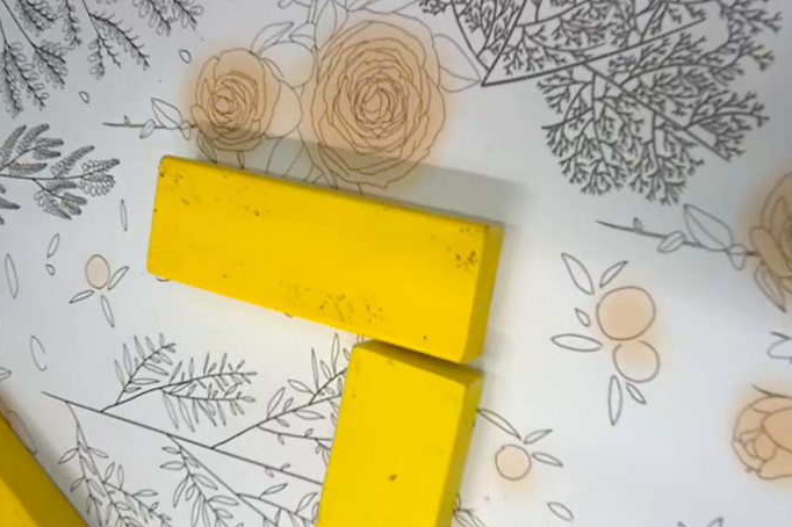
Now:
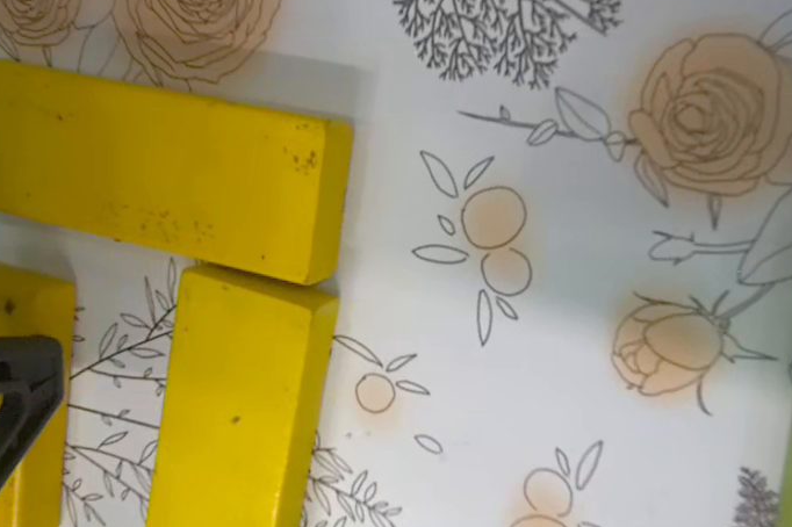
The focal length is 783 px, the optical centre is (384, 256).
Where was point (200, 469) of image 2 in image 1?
[358, 519]
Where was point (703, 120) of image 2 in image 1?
out of view
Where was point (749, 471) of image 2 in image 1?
out of view
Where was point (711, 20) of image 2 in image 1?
out of view
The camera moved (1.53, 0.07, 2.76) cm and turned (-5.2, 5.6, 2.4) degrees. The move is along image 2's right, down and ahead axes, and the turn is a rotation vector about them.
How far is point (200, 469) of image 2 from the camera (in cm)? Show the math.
Match in image 1: (358, 519)
Lens distortion: small, but non-square pixels can throw off triangulation
Depth by eye ≈ 16.1 cm
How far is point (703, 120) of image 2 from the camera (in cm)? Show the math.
Match in image 1: out of view, so can't triangulate
Depth by eye ≈ 13.8 cm
